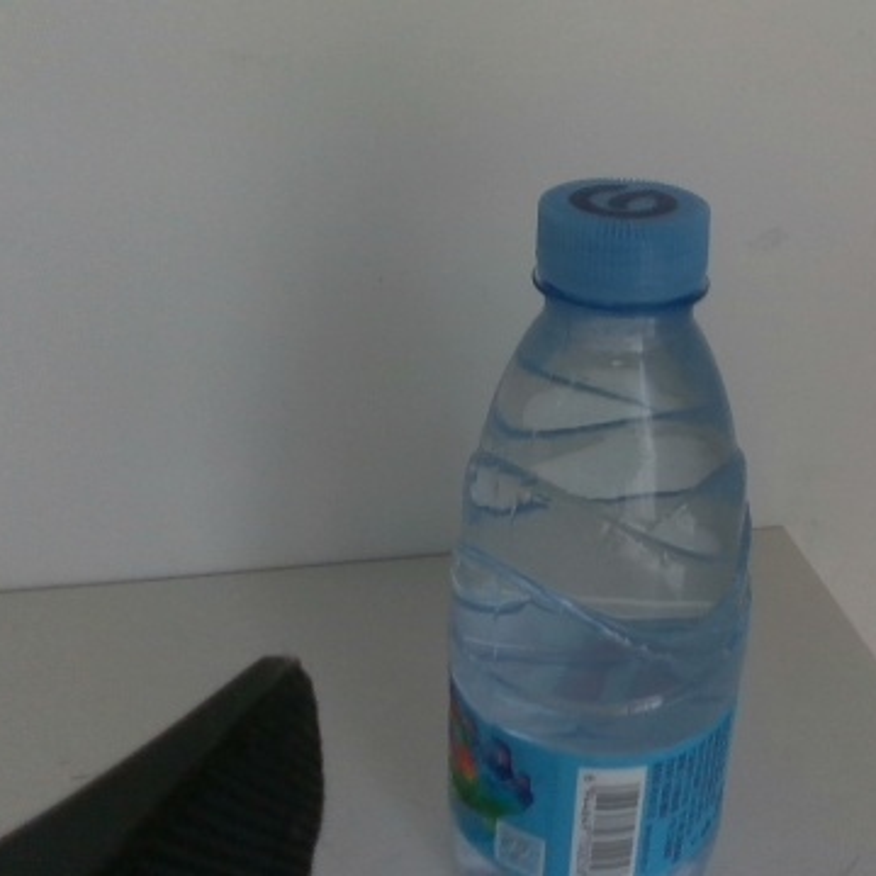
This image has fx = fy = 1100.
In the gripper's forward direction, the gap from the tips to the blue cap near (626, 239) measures 9.4 centimeters.
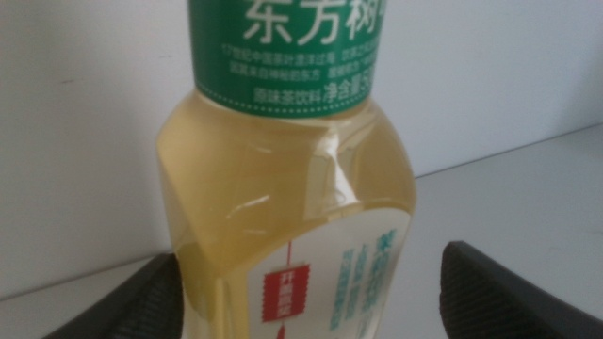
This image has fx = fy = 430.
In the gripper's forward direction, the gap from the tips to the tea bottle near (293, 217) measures 10.6 centimeters.
